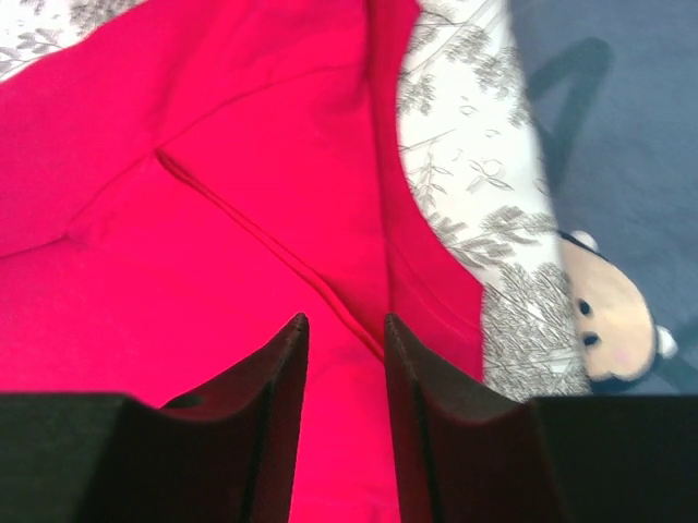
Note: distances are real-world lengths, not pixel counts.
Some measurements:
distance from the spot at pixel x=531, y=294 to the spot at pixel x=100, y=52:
10.8 in
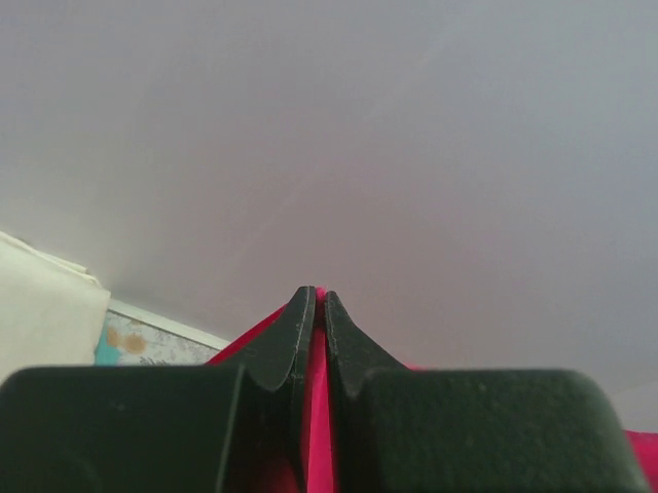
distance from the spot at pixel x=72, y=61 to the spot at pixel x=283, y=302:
15.5 in
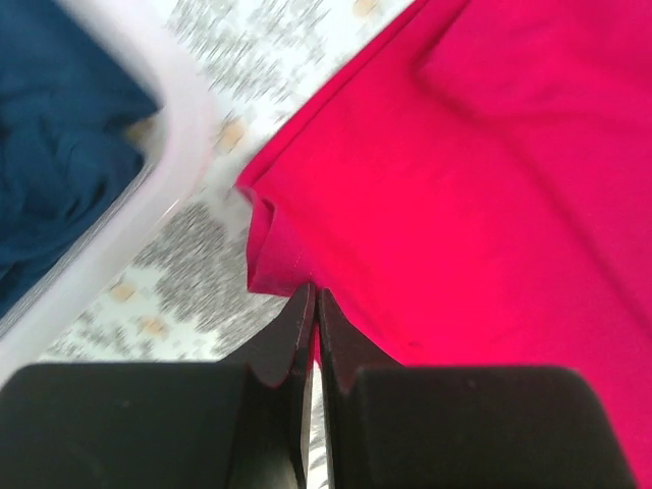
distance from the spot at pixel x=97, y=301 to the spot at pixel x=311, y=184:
6.0 in
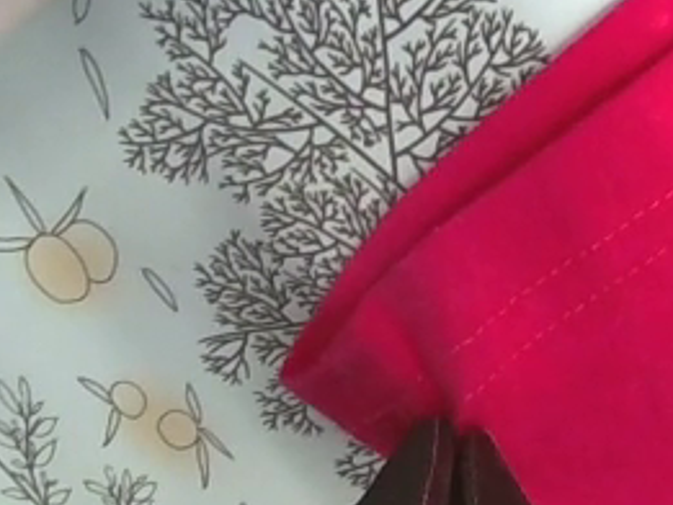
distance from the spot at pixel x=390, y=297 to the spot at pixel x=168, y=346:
1.4 in
